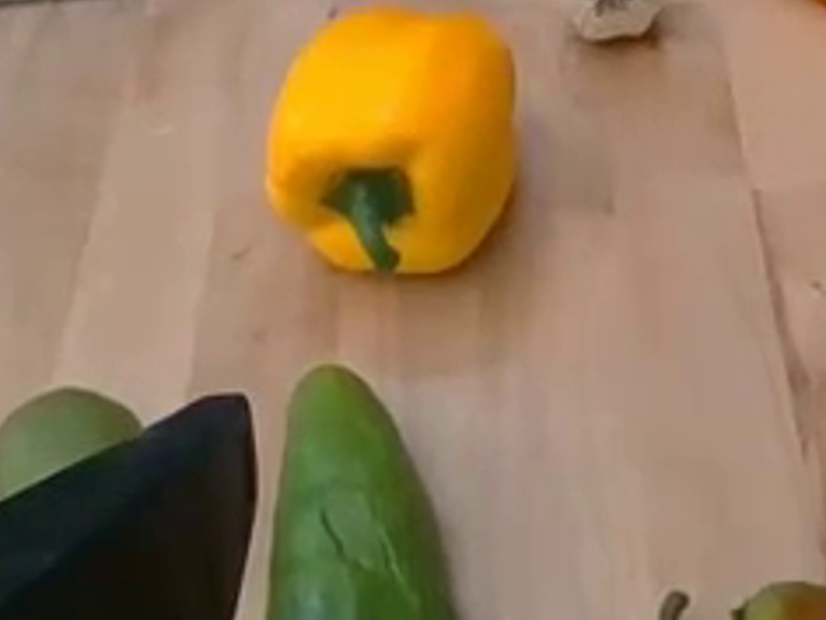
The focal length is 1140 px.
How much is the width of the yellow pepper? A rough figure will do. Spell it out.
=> eight centimetres
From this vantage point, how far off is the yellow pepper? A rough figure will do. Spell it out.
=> thirty-four centimetres
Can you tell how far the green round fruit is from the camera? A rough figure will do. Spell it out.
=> thirty-one centimetres
